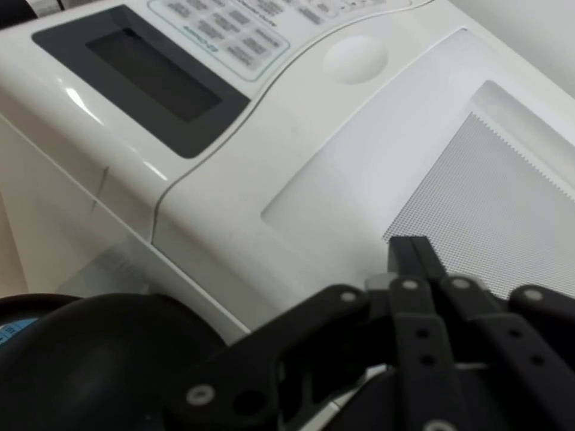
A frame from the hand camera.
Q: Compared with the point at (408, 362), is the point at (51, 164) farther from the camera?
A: Yes.
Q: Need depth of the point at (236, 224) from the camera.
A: About 6.7 inches.
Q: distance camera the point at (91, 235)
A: About 8.7 inches.
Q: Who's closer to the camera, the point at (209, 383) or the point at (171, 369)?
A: The point at (209, 383).
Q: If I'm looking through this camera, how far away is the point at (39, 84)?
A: About 7.0 inches.
